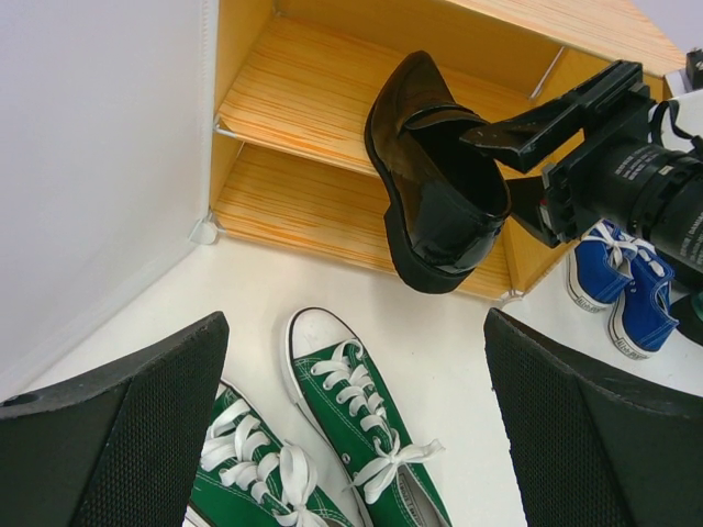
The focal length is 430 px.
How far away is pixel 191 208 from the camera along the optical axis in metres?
0.449

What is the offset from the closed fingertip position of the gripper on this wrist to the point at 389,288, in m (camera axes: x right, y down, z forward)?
(0.042, 0.010, 0.396)

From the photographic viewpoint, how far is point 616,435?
7.1cm

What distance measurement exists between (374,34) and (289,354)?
42.7 cm

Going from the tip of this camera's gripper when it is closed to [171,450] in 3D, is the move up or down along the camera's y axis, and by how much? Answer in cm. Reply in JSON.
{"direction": "down", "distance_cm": 2.7}

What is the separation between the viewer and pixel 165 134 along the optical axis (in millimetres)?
349

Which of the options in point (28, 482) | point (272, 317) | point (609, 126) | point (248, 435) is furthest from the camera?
point (272, 317)

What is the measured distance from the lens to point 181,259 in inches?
19.17

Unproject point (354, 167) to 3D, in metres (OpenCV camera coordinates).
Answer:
(-0.003, -0.099, 0.432)

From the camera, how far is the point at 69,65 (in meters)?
0.250

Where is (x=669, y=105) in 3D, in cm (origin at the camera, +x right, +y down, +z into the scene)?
(21.4, -11.0, 29.1)

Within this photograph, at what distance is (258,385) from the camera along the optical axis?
42.4 cm

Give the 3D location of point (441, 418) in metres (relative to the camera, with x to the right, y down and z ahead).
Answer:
(0.089, 0.163, 0.456)

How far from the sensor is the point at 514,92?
0.602 metres

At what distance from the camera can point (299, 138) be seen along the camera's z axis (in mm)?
430

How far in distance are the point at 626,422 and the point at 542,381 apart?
32 millimetres

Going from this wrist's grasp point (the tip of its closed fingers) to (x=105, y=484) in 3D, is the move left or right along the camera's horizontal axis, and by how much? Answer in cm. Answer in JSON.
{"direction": "left", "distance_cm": 4.4}

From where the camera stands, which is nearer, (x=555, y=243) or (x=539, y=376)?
(x=539, y=376)

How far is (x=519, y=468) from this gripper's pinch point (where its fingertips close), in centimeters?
6.7

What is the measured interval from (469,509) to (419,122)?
0.368 m

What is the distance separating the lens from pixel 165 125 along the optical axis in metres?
0.343

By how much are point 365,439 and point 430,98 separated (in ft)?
1.055

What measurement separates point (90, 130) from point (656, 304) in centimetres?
65.6

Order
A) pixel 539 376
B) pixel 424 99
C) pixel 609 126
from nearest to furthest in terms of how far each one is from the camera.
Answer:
pixel 539 376, pixel 609 126, pixel 424 99

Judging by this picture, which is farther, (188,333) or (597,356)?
(597,356)

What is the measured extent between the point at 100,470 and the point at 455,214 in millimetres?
292

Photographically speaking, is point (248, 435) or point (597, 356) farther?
point (597, 356)
